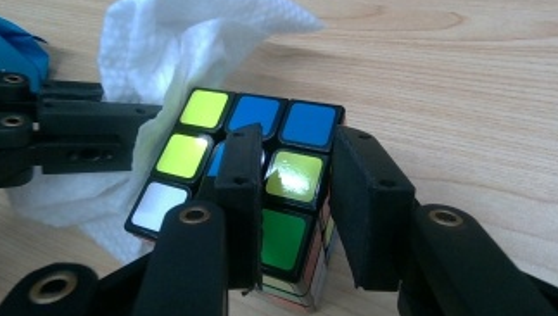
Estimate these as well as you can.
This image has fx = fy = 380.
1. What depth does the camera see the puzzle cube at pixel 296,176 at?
9.4 cm
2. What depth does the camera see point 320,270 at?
11.1 cm
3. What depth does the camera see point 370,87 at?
19.1 cm
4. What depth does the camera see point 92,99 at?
12.2 cm
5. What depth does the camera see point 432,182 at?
16.1 cm
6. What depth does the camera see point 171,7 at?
12.2 cm
